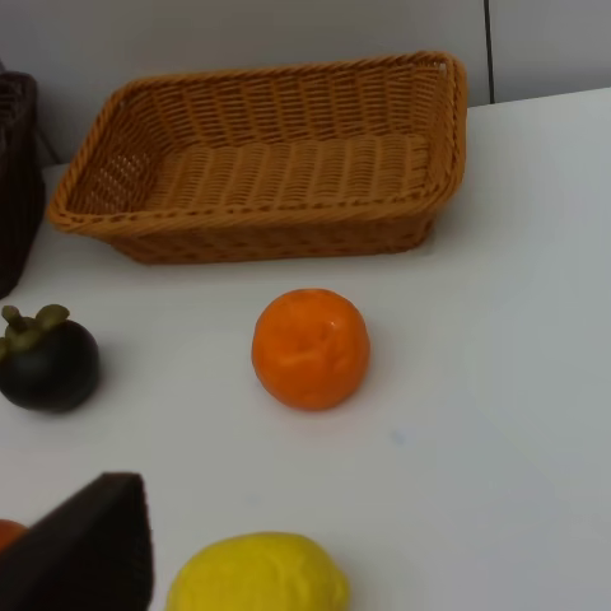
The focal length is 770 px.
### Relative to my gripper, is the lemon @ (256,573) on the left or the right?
The answer is left.

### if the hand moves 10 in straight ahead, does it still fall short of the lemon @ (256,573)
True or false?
false

